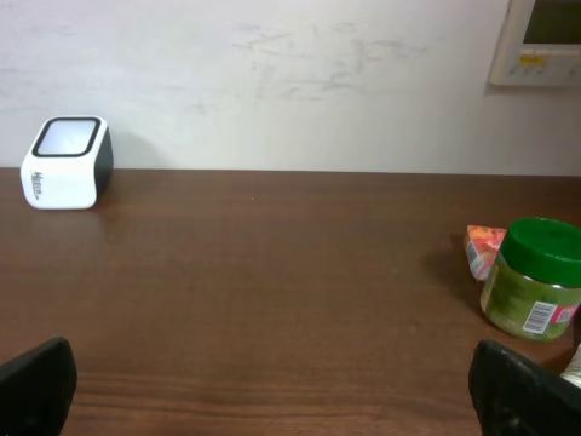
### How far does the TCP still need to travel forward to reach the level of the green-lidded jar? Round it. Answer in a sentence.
The remaining forward travel before the fingers are even with the green-lidded jar is 7 inches.

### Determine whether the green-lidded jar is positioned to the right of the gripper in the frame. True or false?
True

